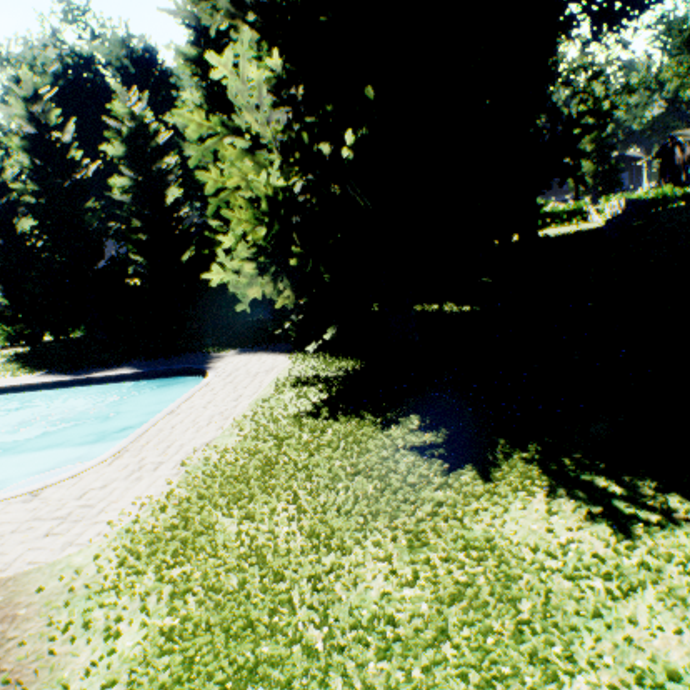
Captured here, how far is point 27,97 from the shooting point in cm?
2701

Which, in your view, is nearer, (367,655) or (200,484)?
(367,655)

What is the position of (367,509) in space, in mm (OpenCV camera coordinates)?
(339, 2637, 8385)

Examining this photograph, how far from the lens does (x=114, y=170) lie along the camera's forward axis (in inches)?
1802

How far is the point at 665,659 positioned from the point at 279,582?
437cm

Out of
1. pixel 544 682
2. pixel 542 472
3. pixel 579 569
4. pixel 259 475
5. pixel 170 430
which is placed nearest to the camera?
pixel 544 682

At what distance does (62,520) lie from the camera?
31.4 feet

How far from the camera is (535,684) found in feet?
16.4

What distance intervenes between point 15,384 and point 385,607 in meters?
21.5

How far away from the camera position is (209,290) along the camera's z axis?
27986mm

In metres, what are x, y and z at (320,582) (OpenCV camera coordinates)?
(-0.33, 3.15, 6.87)

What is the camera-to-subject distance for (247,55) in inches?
474

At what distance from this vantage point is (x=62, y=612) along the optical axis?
275 inches

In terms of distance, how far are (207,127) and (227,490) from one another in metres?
9.42

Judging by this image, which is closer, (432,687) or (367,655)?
(432,687)

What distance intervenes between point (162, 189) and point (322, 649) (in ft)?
84.5

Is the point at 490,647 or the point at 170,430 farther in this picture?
the point at 170,430

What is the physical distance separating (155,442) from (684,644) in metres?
11.0

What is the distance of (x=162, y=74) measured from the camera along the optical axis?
1797 inches

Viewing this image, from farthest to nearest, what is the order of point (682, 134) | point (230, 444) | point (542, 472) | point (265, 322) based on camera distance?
point (682, 134)
point (265, 322)
point (230, 444)
point (542, 472)

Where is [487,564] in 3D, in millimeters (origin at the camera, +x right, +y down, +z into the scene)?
(1796, 2810, 6749)

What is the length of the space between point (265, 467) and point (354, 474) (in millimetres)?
1927

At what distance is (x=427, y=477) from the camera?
9.12m
